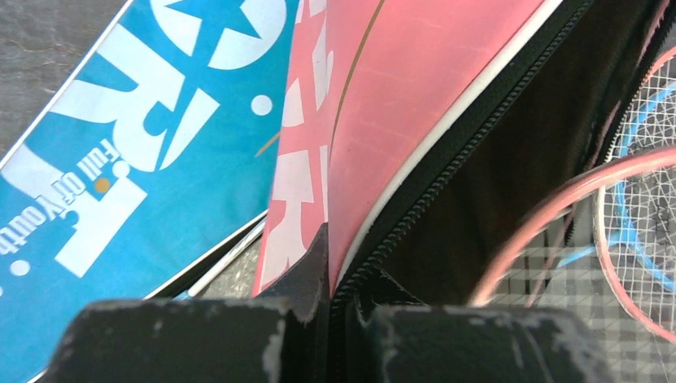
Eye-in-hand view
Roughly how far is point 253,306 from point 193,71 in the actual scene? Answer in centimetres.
~28.1 cm
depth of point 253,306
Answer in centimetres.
~3.4 cm
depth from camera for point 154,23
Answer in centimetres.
~27.2 cm
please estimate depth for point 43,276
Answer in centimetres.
~26.8 cm
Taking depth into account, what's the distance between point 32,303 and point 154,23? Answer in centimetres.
~23.2 cm
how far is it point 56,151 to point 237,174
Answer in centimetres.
~13.9 cm
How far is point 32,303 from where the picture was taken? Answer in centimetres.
~26.7 cm
